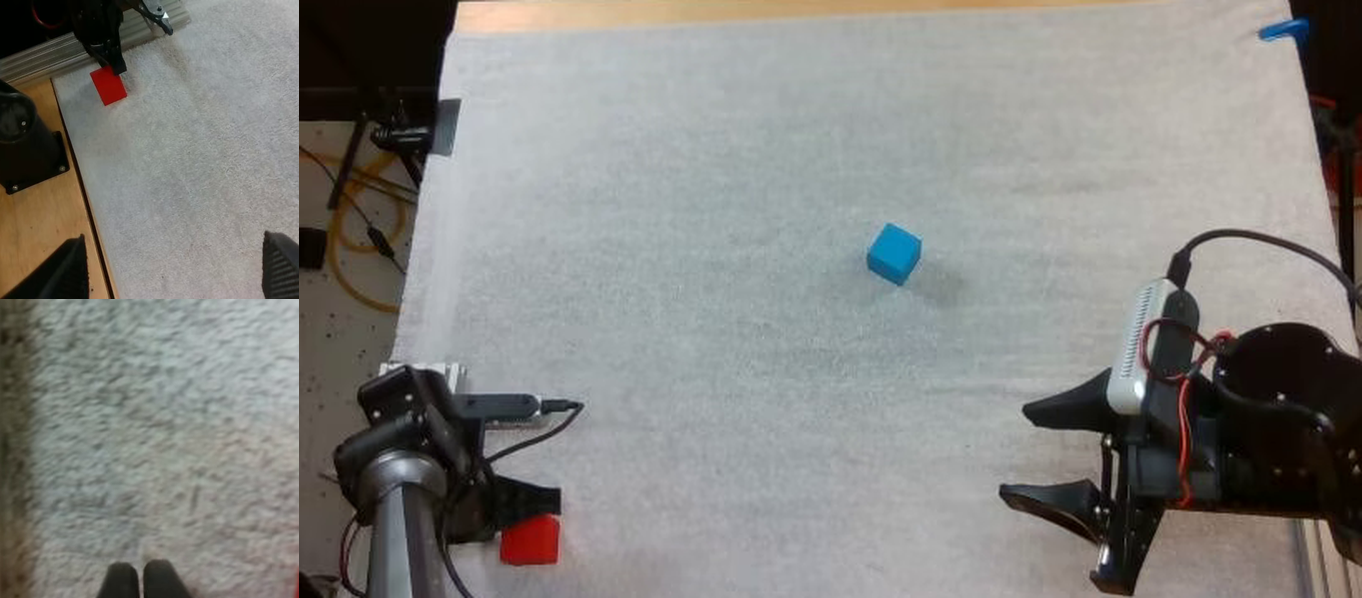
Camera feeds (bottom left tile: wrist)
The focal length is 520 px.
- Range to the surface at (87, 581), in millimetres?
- 133 mm
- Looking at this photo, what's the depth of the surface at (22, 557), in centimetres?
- 13.4 cm
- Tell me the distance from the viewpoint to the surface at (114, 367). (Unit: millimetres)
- 110 mm
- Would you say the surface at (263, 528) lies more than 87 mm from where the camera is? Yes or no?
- yes
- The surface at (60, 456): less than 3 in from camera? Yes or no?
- no
